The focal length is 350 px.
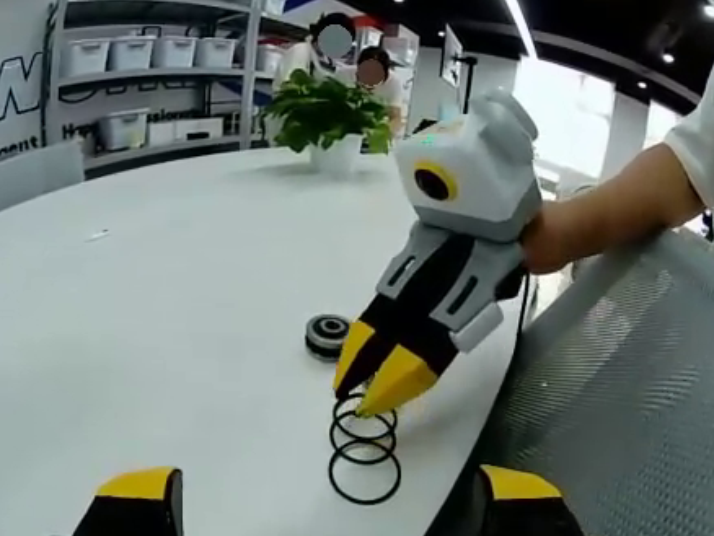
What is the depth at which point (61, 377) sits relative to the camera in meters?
0.191

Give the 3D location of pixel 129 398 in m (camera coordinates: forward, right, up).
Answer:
(0.194, -0.163, -0.088)

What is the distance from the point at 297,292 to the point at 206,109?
2915 mm

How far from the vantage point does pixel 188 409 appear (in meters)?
0.199

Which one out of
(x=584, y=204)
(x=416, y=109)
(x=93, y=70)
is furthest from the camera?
(x=416, y=109)

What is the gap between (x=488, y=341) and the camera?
32.3 centimetres

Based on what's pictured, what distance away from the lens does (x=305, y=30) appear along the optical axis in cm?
262.3

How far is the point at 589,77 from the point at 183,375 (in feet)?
20.251

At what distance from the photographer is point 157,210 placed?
0.562 meters

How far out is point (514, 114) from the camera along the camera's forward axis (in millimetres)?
158

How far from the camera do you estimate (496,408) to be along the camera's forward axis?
273 millimetres

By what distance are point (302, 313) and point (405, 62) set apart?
470.1 cm

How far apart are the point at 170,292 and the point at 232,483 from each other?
230 mm

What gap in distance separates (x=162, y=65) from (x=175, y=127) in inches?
22.00

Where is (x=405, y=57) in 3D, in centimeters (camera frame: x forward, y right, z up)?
(396.2, 65.4, 282.7)

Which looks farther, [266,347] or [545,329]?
[545,329]

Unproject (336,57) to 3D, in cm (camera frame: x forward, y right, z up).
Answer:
(158.1, -9.3, 112.0)

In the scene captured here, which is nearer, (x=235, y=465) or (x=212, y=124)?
(x=235, y=465)

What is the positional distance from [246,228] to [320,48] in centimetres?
149.6

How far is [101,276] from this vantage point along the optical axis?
337 millimetres

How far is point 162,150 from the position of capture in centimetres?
200.8

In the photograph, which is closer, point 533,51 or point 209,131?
point 209,131

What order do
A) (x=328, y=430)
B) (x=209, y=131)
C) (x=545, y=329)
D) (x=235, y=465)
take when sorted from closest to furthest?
(x=235, y=465) → (x=328, y=430) → (x=545, y=329) → (x=209, y=131)
